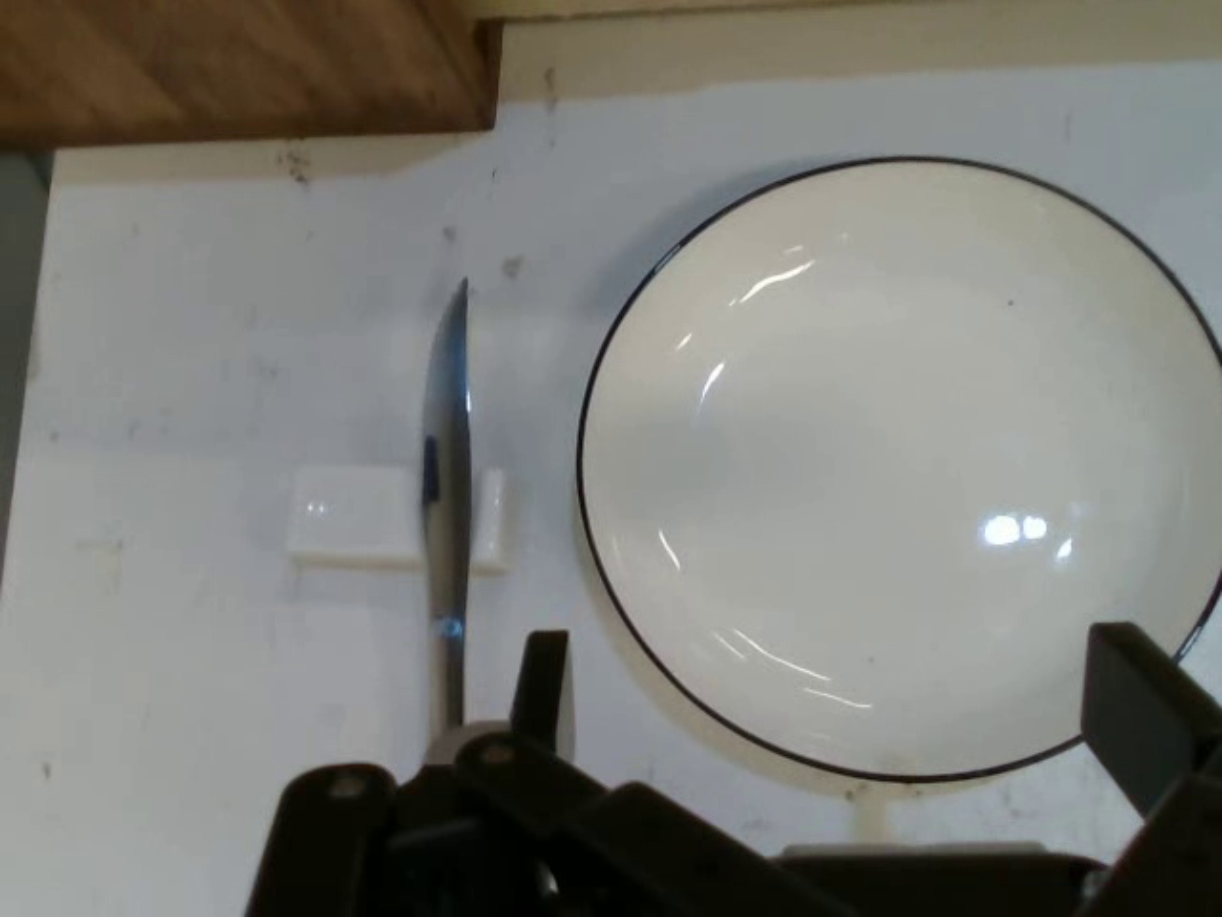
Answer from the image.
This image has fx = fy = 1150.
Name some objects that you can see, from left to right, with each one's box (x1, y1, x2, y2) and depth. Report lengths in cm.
1. silver knife: [422, 279, 472, 736]; 37.4 cm
2. white plate: [579, 159, 1222, 781]; 35.6 cm

